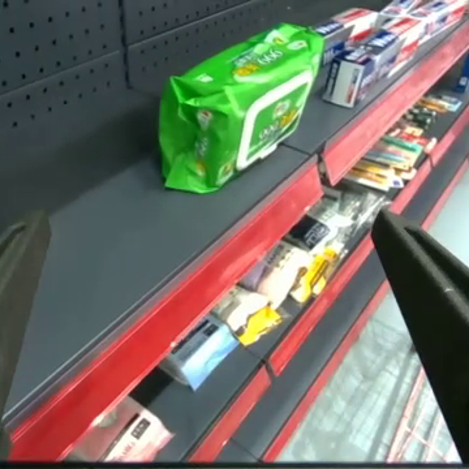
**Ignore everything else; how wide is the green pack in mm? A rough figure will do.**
110 mm.

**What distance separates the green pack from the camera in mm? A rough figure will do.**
365 mm.

